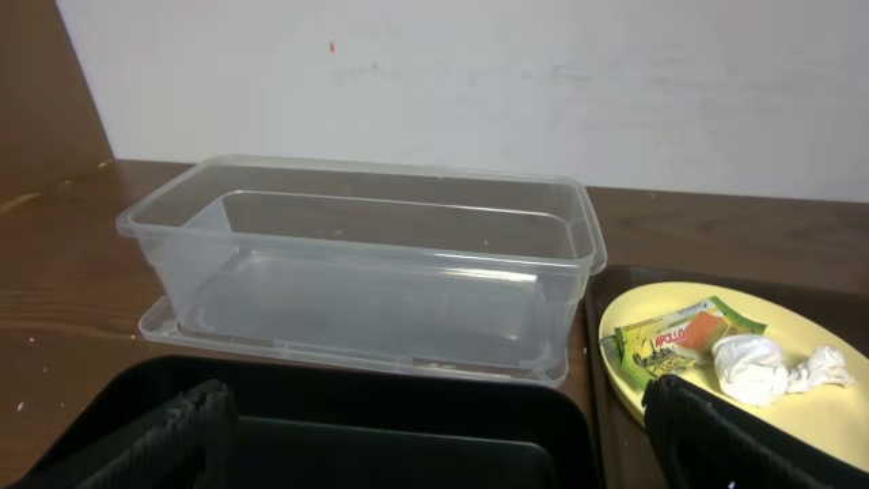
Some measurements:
Along the tool axis, the plate at pixel 822,414 sits beyond the tool tip by 13.9 centimeters.
Using the gripper's own axes, the move from the fingertips to the black tray at pixel 342,428 is 5.9 centimeters left, 15.1 centimeters down and 12.5 centimeters forward.
Pointing the fingers straight at the plate at pixel 822,414 calls for a shift of 25.4 centimeters right and 15.5 centimeters down.
